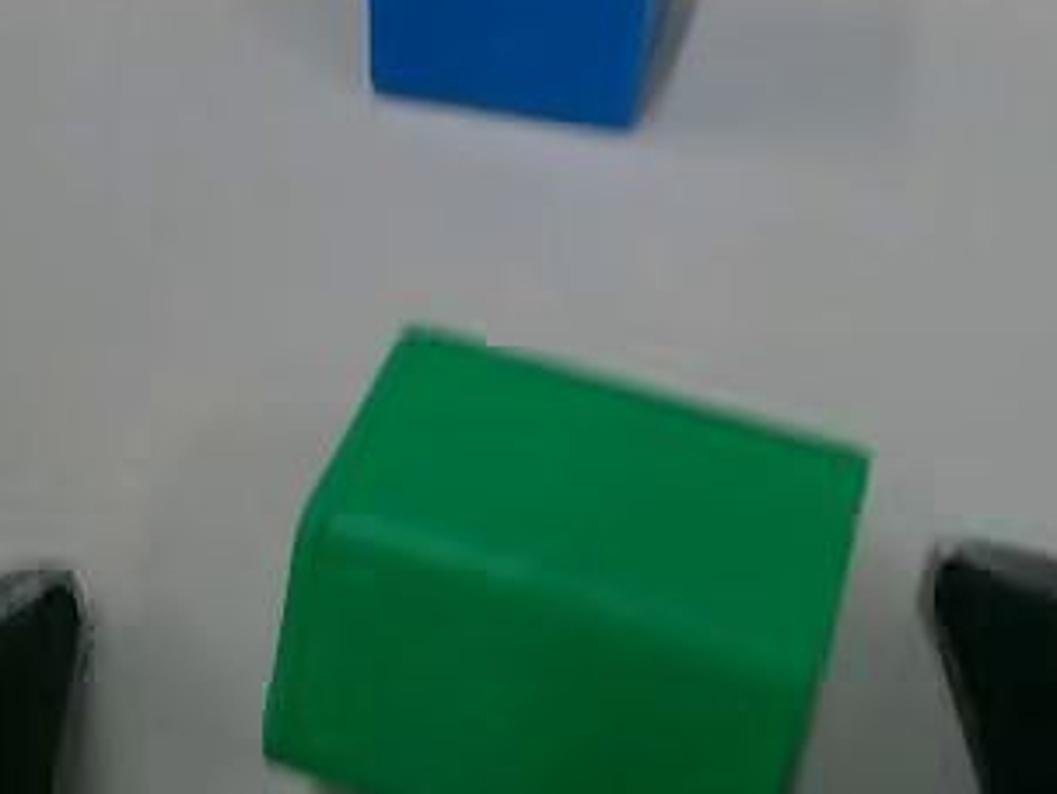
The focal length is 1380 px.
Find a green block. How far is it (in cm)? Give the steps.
Location: (565, 582)
Edge pixels: (299, 542), (815, 684)
Apparent size = √((815 - 299)² + (684 - 542)²) = 535 px
True size ≈ 3.0 cm
Depth = focal length × true size / apparent size = 1380 × 3.0 / 535 = 7.7 cm
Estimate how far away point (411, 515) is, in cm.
8.0
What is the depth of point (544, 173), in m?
0.140
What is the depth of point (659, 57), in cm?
15.2
